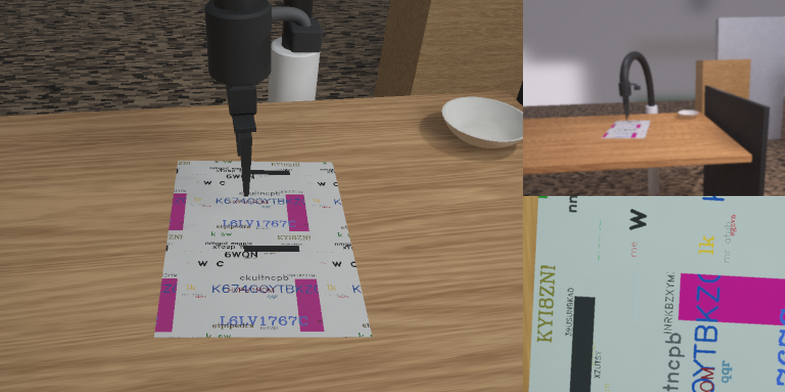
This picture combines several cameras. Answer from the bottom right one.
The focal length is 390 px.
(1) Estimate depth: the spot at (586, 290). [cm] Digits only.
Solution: 19.7
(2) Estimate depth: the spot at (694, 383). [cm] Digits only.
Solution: 19.2
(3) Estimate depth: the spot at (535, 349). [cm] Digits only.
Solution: 19.7
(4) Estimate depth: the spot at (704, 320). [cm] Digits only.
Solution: 19.3
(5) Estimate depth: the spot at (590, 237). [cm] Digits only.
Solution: 19.7
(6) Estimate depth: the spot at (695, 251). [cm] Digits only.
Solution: 19.4
